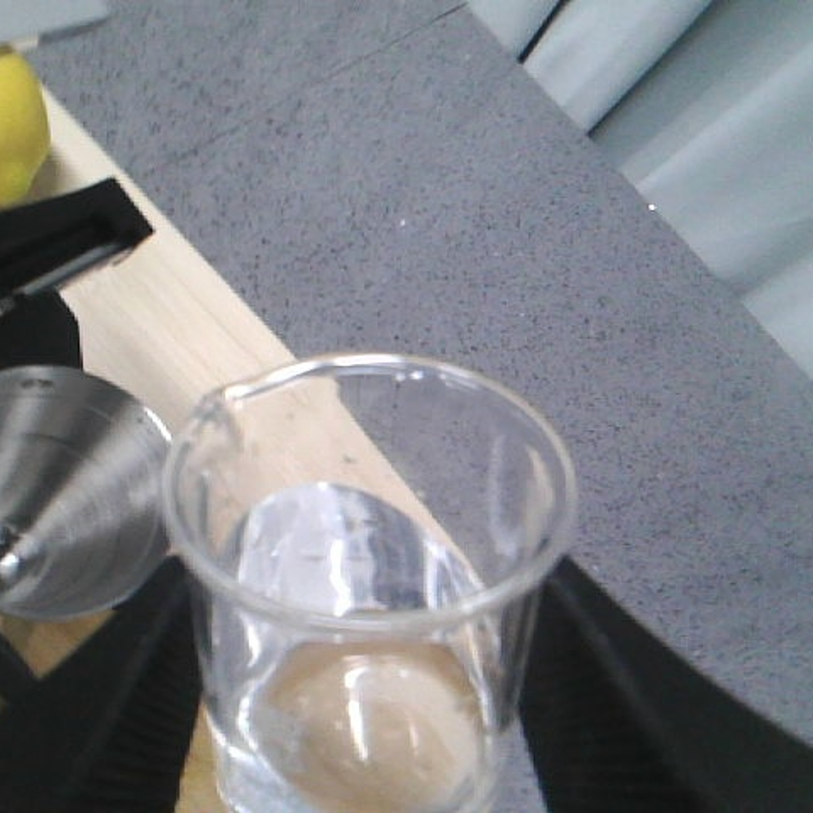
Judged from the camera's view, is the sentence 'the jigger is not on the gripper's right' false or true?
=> true
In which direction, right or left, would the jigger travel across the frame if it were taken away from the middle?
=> left
